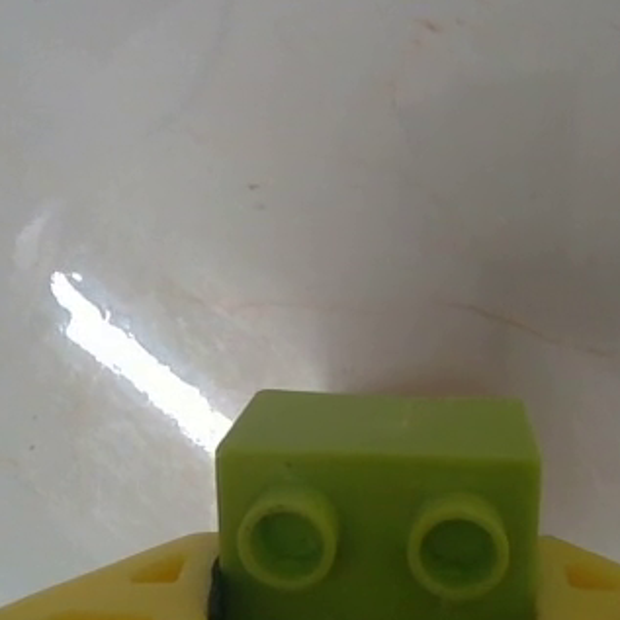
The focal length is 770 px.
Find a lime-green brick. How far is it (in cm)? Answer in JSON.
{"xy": [378, 515], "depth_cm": 7.5}
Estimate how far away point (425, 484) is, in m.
0.074
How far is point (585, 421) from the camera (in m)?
0.129
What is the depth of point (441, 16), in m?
0.120
